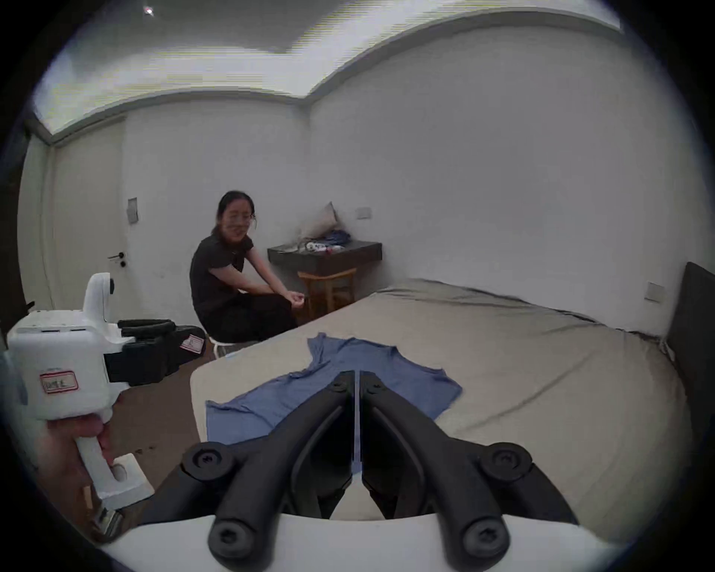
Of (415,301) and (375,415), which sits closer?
(375,415)

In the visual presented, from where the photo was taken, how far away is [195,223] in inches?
59.67

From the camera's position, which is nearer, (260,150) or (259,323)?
(259,323)

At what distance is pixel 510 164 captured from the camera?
837 millimetres

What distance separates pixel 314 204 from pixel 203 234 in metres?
1.188

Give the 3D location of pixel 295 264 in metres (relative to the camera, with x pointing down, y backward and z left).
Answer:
(-0.174, -1.590, 0.482)

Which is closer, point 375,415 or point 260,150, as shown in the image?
point 375,415

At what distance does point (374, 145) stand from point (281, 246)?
1.246m

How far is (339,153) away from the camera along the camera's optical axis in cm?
170.0

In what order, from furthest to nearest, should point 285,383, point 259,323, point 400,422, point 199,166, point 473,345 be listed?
1. point 199,166
2. point 259,323
3. point 473,345
4. point 285,383
5. point 400,422

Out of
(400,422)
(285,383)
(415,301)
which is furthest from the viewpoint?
(415,301)

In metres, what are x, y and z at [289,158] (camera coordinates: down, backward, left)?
(-1.346, -1.889, 0.711)

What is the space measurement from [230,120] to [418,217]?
80.13 inches

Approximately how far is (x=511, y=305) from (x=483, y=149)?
2.980 ft

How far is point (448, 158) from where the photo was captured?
1087 millimetres

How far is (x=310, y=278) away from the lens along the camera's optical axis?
1.413m

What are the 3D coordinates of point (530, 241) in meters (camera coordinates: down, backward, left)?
(-0.250, -0.898, -0.950)

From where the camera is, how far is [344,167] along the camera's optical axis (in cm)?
171.4

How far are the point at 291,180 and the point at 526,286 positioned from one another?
2235 mm

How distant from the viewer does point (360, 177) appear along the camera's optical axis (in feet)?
5.357

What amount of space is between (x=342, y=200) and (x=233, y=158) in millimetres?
1162

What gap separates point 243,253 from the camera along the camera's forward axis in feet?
3.441

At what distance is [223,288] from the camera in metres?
0.933
